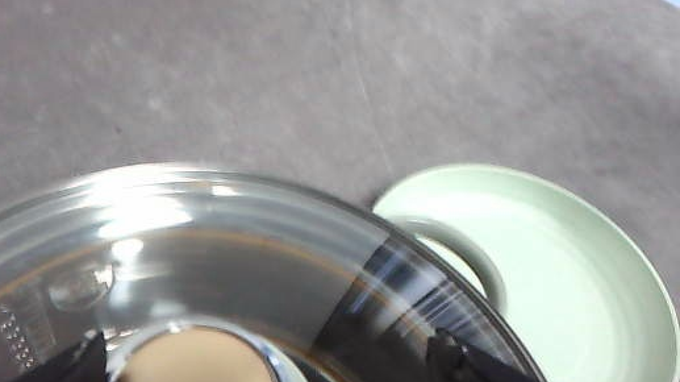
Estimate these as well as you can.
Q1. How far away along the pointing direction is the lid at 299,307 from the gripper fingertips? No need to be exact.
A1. 11 centimetres

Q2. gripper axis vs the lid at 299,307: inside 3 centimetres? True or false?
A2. false

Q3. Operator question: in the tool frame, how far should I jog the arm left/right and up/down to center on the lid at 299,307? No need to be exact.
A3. 1 centimetre to the right; 5 centimetres down

